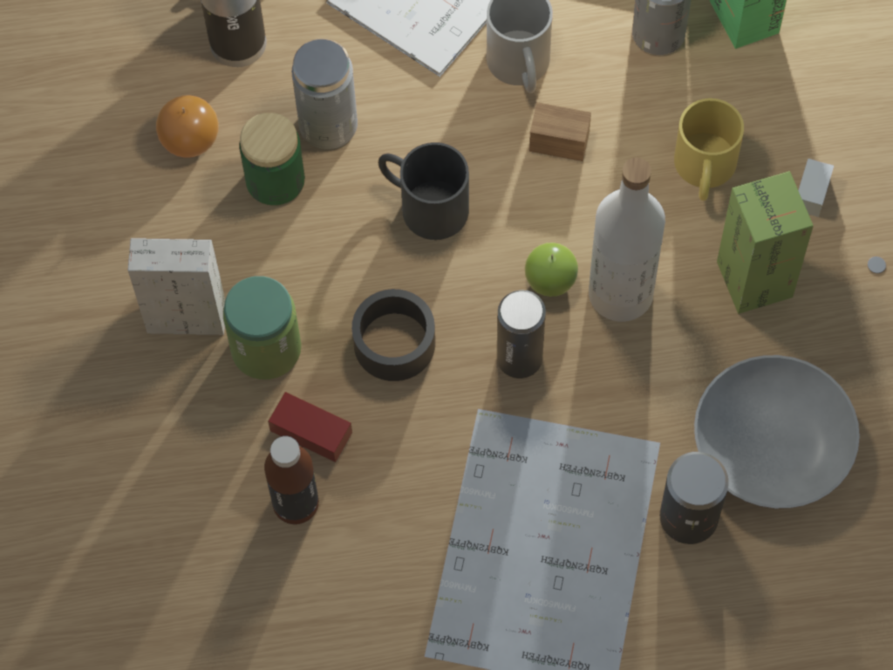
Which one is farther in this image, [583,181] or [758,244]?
[583,181]

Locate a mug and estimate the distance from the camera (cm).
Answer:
(519, 40), 277.4 cm

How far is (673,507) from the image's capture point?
2.54m

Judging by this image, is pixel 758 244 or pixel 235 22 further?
pixel 235 22

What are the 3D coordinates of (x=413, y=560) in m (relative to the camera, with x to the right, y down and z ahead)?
(-0.036, 0.250, 2.624)

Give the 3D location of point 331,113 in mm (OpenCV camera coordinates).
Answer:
(-133, -257, 2753)

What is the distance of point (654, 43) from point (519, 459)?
0.55 metres

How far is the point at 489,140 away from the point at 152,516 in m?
0.61

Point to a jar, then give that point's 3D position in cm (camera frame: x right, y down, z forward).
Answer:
[271, 159], at (-20.0, -20.1, 270.6)

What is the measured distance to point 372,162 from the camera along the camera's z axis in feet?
9.28

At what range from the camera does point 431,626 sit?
2.59 metres

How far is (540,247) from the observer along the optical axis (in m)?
2.72

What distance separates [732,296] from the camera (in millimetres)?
2742

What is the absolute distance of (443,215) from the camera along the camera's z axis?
2727 mm

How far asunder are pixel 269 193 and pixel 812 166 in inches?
25.15

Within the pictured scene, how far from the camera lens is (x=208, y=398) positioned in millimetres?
2706

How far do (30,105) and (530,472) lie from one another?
2.507 feet

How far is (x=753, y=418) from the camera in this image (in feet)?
8.80
